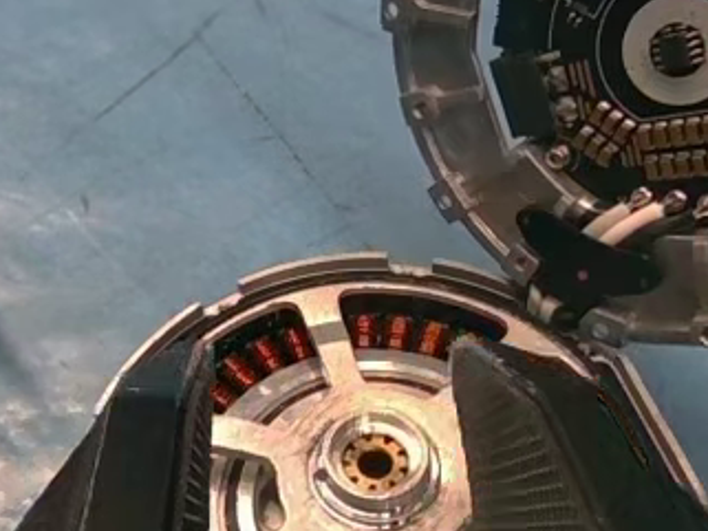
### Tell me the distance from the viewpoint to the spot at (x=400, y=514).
~14 centimetres

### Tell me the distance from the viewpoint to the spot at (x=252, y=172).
~23 centimetres

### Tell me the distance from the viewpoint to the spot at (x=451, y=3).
~15 centimetres

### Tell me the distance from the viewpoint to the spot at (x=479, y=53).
~15 centimetres

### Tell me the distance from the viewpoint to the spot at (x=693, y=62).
~13 centimetres

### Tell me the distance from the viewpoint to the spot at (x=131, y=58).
~27 centimetres

